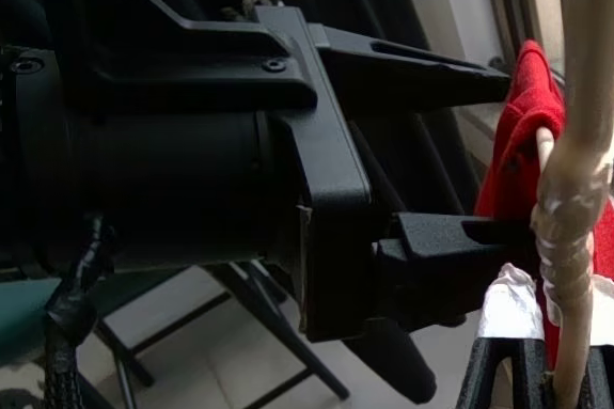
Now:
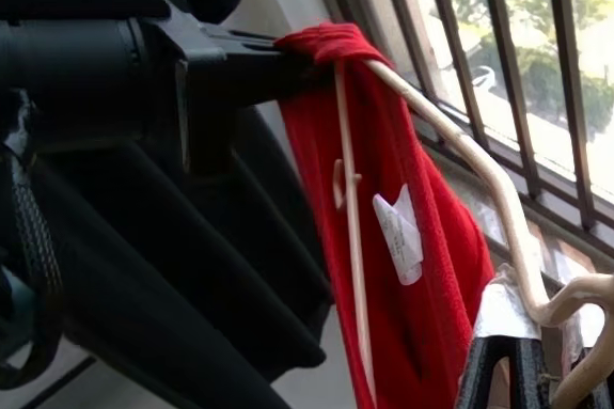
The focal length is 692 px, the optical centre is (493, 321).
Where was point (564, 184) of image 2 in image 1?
out of view
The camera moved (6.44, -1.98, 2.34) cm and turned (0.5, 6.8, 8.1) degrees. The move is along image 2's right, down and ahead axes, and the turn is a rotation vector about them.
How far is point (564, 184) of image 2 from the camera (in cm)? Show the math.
Match in image 1: out of view, so can't triangulate
Estimated depth ≈ 122.7 cm
